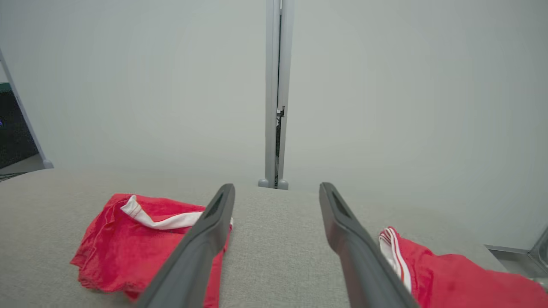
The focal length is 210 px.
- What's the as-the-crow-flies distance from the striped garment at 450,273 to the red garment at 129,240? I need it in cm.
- about 37.0 centimetres
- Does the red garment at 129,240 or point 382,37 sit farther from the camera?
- point 382,37
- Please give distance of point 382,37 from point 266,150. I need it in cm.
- about 46.1 centimetres
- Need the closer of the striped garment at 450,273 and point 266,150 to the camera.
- the striped garment at 450,273
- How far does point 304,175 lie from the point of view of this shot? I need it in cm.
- about 73.6 centimetres
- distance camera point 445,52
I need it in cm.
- about 51.5 centimetres
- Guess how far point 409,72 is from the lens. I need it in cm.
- about 55.2 centimetres
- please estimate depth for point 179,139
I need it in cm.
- about 75.2 centimetres
